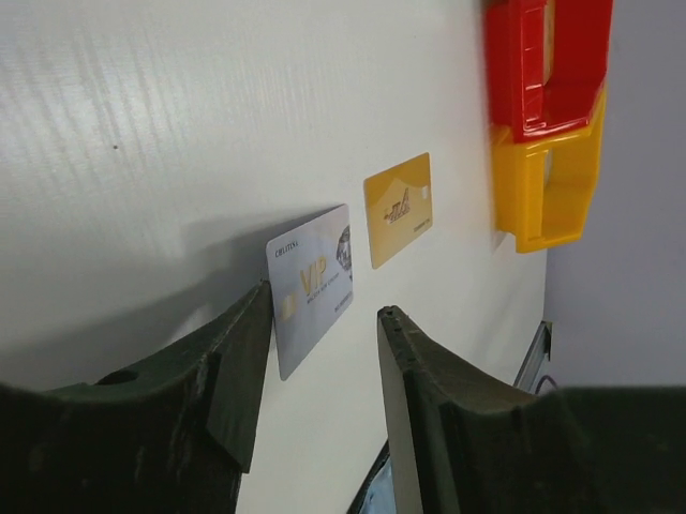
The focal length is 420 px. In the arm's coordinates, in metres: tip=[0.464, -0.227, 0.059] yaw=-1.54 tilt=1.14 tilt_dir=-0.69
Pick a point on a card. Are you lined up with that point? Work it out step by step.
Card: at (311, 257)
Going straight down, the gripper lands at: (255, 302)
Gap right in the image ≈ 0.030 m
Gap up in the image ≈ 0.016 m
Image right, in the arm's axes = (cos(yaw), sin(yaw)) = (cos(-1.54), sin(-1.54)) = (0.031, -1.000)
Image up, in the arm's axes = (-sin(yaw), cos(yaw)) = (1.000, 0.031)
Move = gap right × image right + gap up × image up = 0.030 × (0.031, -1.000) + 0.016 × (1.000, 0.031) = (0.017, -0.030) m
New position = tip + move = (0.464, -0.227) + (0.017, -0.030) = (0.481, -0.257) m
Distance to move = √(0.017² + (-0.030)²) = 0.034 m
Lined up (within 0.02 m)? 0.034 ≥ 0.02, so no
